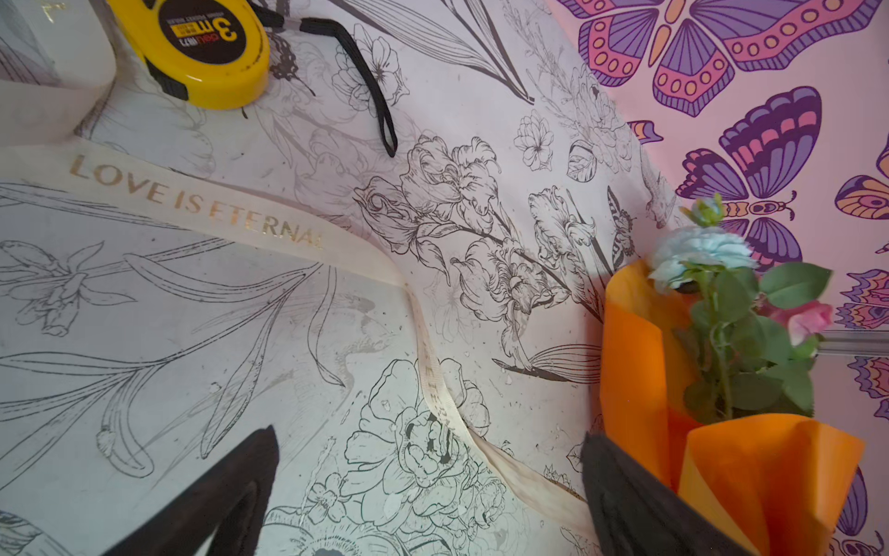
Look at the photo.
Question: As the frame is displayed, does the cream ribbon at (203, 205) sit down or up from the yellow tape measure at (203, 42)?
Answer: down

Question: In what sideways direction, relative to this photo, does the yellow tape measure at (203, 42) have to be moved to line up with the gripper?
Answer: right

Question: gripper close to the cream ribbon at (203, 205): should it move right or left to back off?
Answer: right

